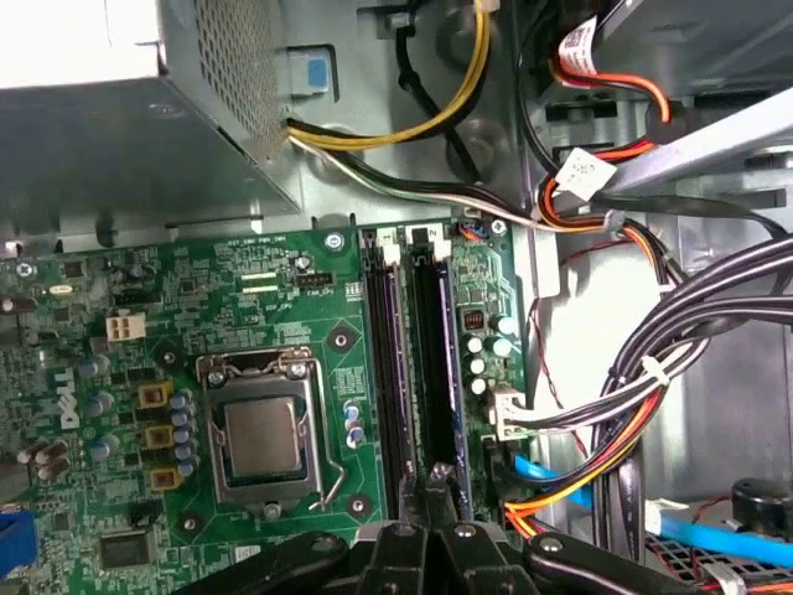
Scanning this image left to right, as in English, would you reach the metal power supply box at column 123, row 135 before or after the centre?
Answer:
before
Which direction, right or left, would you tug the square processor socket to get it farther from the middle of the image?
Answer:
left
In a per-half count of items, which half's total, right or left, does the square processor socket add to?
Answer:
left
